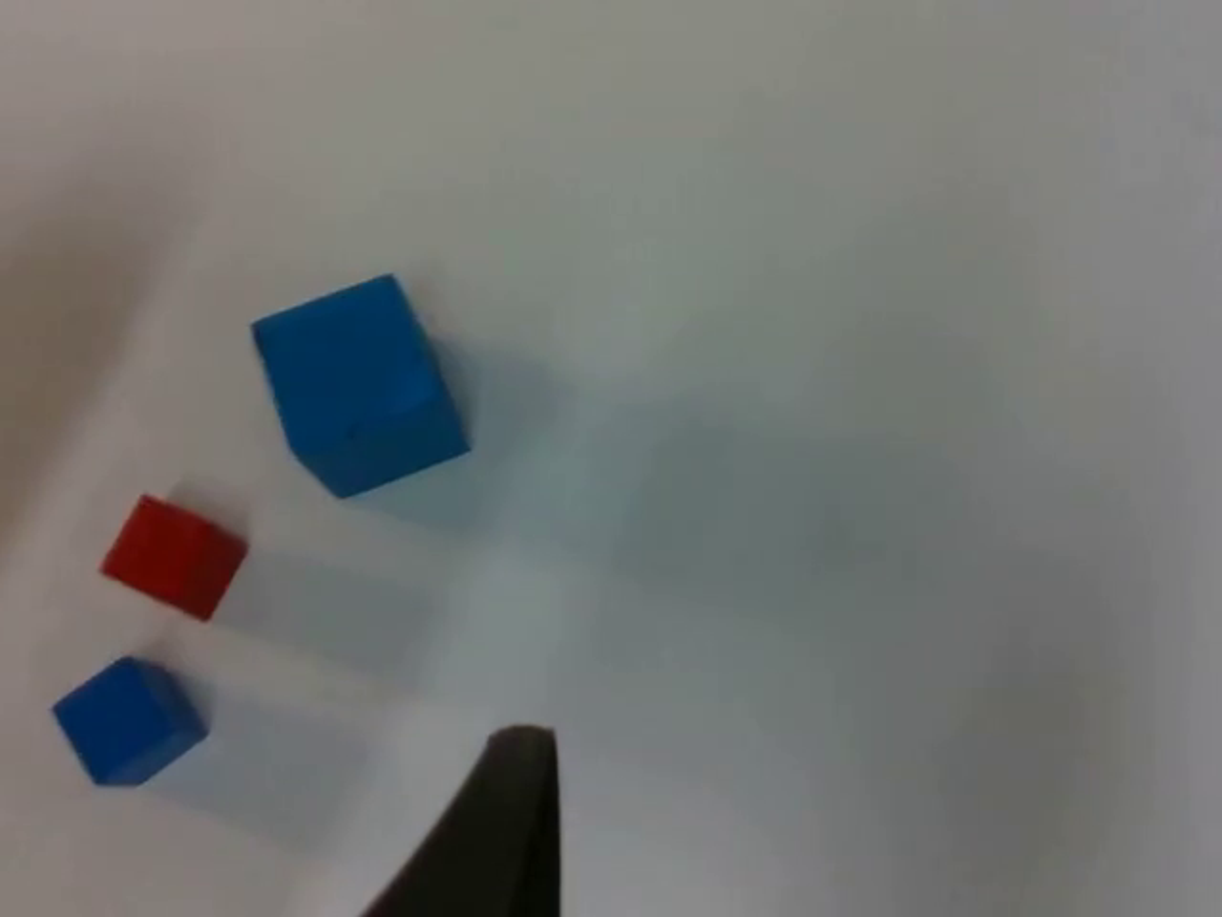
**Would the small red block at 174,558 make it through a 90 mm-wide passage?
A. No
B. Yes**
B

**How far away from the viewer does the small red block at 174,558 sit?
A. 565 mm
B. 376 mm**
B

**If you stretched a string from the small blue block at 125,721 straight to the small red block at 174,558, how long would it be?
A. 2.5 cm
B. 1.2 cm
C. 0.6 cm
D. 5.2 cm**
D

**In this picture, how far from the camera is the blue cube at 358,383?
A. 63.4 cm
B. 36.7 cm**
B

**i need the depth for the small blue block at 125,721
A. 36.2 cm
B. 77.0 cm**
A

